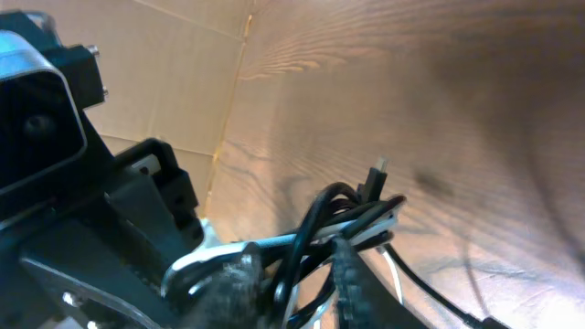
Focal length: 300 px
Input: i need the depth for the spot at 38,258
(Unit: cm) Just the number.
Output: 10.2
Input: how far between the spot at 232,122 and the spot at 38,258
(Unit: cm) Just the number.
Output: 81.0
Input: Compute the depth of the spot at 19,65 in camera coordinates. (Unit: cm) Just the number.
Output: 8.7
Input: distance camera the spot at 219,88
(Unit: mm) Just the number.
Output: 934
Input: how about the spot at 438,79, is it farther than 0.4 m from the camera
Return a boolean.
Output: False
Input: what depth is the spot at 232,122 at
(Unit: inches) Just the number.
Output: 35.1
